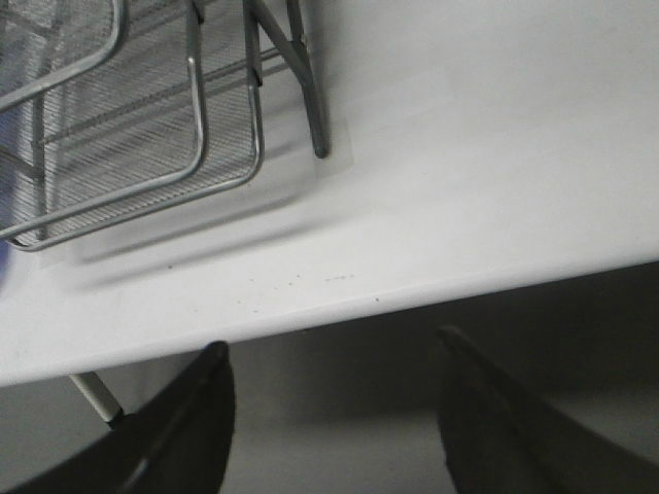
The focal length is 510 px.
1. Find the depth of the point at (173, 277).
39.2 cm.
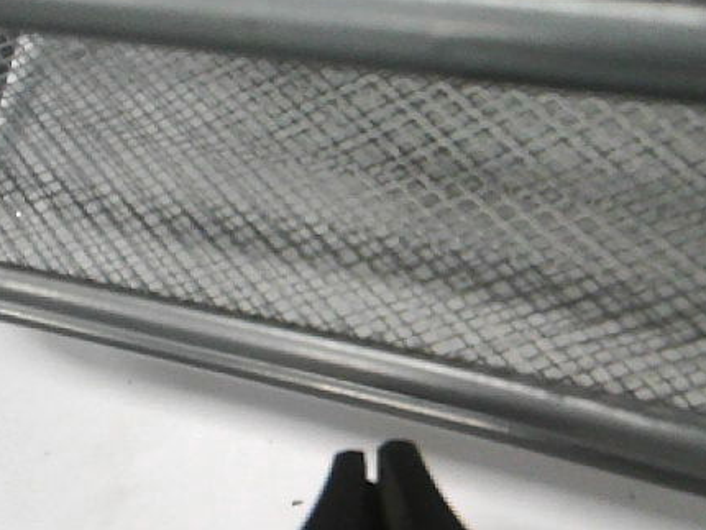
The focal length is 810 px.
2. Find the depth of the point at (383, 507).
9.4 cm.
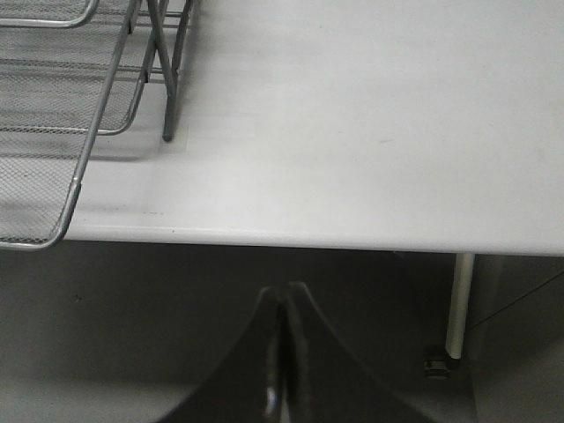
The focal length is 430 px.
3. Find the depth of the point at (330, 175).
46.2 cm.
